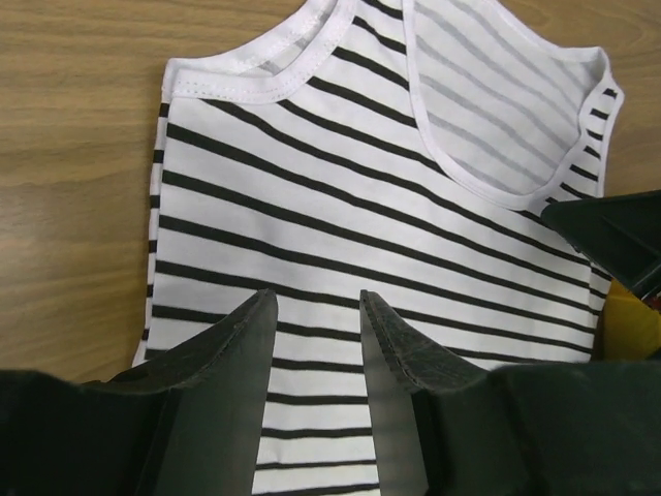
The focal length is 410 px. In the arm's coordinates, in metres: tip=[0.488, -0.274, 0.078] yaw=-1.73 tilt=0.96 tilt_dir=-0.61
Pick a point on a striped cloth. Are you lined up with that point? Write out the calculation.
Striped cloth: pixel (384, 145)
Going straight down, the gripper lands at: (261, 282)
Error right in the image: about 0.071 m
Error up in the image: about 0.072 m
Image right, in the arm's axes = (cos(yaw), sin(yaw)) = (cos(-1.73), sin(-1.73)) = (-0.159, -0.987)
Image up, in the arm's axes = (-sin(yaw), cos(yaw)) = (0.987, -0.159)
Move = error right * image right + error up * image up = 0.071 * (-0.159, -0.987) + 0.072 * (0.987, -0.159) = (0.060, -0.082) m
New position = tip + move = (0.488, -0.274) + (0.060, -0.082) = (0.548, -0.356) m
Distance to move = sqrt(0.060^2 + (-0.082)^2) = 0.102 m
Lined up (within 0.02 m)? 0.102 >= 0.02, so no
